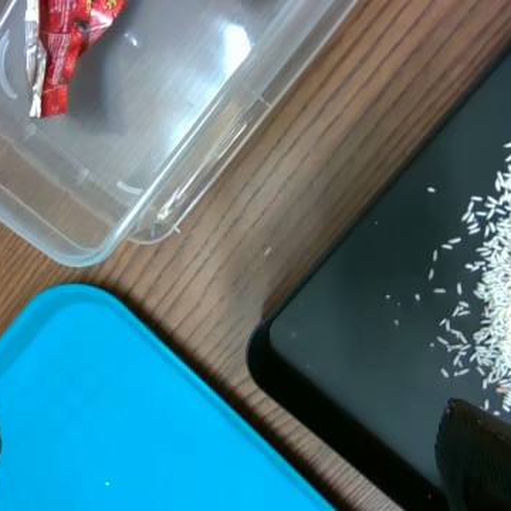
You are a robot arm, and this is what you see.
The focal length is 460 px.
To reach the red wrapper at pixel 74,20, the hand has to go left.
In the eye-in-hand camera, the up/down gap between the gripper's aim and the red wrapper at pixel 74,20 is 8.4 centimeters up.
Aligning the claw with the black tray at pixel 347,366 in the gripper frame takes 8.1 centimeters right and 11.1 centimeters down.
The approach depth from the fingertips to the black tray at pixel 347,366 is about 15.9 centimeters.
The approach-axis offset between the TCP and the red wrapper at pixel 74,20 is 21.8 centimeters.
